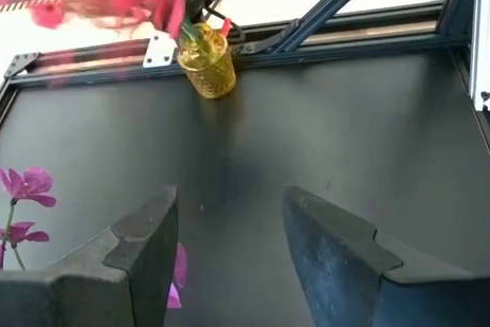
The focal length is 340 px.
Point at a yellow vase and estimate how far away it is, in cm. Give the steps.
Pixel: (203, 58)
Edges: (187, 76), (228, 48)
Apparent size = √((228 - 187)² + (76 - 48)²) = 50 px
Real size ≈ 6.9 cm
Depth = focal length × real size / apparent size = 340 × 6.9 / 50 = 46.9 cm
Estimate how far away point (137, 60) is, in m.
0.59
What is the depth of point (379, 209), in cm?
36.6
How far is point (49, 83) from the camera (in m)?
0.64
